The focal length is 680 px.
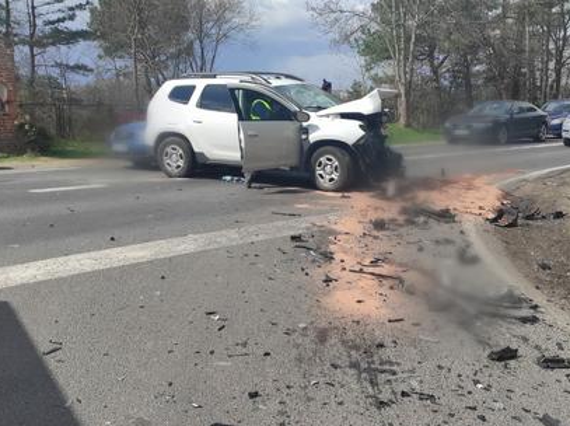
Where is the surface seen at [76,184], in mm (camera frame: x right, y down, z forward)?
(-3781, -518, 12605)

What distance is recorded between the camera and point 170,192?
11.1 m

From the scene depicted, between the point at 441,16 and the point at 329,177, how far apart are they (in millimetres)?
26276

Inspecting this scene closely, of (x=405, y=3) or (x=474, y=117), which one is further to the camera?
(x=405, y=3)

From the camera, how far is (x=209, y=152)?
486 inches

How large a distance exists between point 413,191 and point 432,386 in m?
7.37

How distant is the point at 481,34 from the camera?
121 feet

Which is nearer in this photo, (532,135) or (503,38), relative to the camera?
(532,135)

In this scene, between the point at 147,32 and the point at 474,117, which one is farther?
the point at 147,32

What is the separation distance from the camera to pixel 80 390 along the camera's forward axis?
3.88 metres

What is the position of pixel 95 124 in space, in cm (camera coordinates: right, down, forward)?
(-477, -225, 1755)

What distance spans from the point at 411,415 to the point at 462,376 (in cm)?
65

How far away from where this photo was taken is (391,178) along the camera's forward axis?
11833mm

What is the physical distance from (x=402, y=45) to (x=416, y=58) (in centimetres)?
637

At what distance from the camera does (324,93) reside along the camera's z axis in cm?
1265

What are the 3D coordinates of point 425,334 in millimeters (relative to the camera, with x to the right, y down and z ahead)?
(996, 861, 4775)

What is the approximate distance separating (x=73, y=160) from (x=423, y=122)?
17.0 m

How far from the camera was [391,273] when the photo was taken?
6.26 metres

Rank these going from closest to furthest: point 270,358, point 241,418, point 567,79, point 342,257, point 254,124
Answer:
point 241,418, point 270,358, point 342,257, point 254,124, point 567,79

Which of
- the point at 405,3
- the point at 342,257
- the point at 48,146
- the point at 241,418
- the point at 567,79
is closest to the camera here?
the point at 241,418

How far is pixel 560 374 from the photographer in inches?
165

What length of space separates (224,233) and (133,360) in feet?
12.4

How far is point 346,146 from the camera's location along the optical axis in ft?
36.1
